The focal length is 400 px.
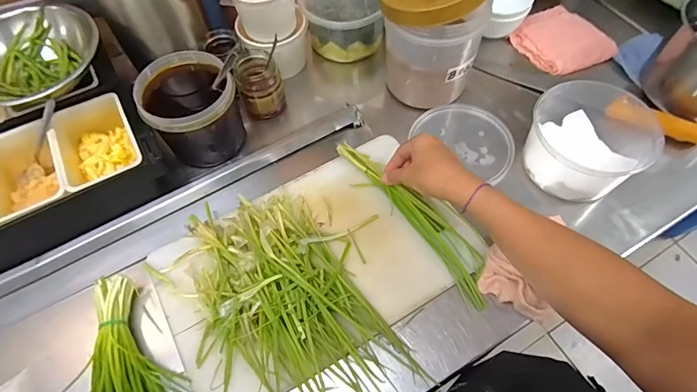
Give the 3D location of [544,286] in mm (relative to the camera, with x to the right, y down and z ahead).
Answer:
(181, 84, 373)

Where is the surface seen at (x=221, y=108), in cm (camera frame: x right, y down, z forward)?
(-17.0, -11.7, 54.0)

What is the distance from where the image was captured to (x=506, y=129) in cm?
59.6

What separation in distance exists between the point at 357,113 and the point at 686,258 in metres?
1.44

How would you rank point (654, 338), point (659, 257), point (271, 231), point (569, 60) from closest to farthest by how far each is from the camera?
1. point (654, 338)
2. point (271, 231)
3. point (569, 60)
4. point (659, 257)

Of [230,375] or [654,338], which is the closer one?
[654,338]

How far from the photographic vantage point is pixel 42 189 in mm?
527

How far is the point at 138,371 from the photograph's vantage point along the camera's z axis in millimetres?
420

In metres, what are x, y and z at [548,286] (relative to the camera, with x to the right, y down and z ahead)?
(0.183, 0.083, 0.369)

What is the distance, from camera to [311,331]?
0.44 metres

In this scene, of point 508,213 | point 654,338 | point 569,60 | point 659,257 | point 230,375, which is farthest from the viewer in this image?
point 659,257

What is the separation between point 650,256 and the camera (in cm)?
143.4

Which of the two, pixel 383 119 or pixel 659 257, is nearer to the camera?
pixel 383 119

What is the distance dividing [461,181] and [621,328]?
192 mm

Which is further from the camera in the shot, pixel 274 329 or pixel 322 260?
pixel 322 260

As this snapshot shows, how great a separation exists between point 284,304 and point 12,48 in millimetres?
505

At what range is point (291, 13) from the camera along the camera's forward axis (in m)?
0.61

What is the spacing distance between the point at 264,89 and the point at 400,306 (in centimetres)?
35.8

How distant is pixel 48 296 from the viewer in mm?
570

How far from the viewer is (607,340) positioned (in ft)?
1.10

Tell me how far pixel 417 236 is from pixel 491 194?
130mm

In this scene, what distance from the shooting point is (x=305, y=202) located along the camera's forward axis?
53.8 cm

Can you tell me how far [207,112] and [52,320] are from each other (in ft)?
1.20
